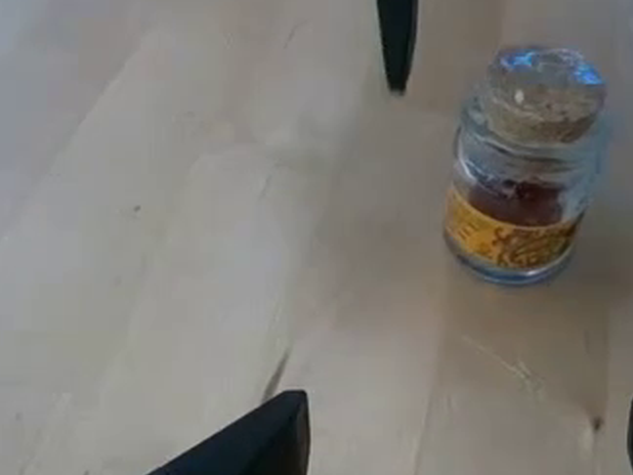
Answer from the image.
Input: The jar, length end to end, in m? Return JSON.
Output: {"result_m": 0.064}
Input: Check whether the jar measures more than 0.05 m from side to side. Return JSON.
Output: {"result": false}
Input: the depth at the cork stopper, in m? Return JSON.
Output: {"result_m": 0.153}
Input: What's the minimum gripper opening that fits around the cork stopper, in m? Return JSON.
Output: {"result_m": 0.031}
